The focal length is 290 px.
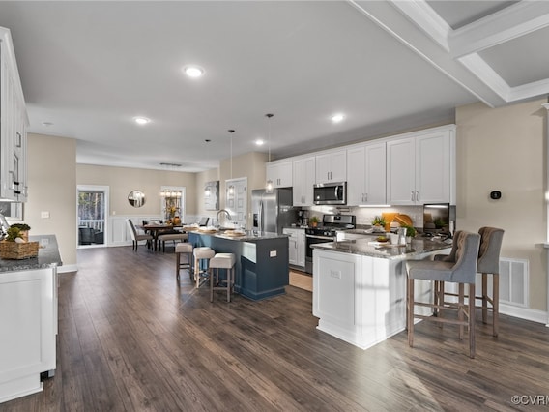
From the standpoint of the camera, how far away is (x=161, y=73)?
2.91 metres

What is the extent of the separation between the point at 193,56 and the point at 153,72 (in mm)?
566

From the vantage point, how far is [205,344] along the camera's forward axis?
2.74 m

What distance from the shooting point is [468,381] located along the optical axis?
7.40 ft

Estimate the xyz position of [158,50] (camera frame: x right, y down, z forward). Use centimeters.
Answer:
(-104, -138, 250)

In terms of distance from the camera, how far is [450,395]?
2094 mm

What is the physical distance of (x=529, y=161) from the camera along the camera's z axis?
11.6 ft

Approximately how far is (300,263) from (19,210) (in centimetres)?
536

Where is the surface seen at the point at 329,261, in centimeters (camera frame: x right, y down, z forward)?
(58, 59, 310)

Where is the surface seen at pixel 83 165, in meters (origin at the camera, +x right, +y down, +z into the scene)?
(-6.28, -1.32, 9.15)

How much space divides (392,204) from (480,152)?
4.52ft

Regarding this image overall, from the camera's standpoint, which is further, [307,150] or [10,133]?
[307,150]

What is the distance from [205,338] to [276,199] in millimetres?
3940

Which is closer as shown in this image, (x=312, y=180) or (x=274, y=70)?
(x=274, y=70)

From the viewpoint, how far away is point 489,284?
3.83m

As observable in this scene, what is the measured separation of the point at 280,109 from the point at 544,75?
2.97m

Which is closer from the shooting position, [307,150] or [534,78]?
[534,78]

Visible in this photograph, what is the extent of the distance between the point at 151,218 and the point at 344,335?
915cm

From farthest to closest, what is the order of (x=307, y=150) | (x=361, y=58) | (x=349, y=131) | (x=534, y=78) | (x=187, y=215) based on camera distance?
(x=187, y=215) → (x=307, y=150) → (x=349, y=131) → (x=534, y=78) → (x=361, y=58)

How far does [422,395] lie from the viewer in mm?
2090

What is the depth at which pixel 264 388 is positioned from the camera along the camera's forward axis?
6.93 ft

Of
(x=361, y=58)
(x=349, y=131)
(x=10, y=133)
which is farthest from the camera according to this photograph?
(x=349, y=131)

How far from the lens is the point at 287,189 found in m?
6.71
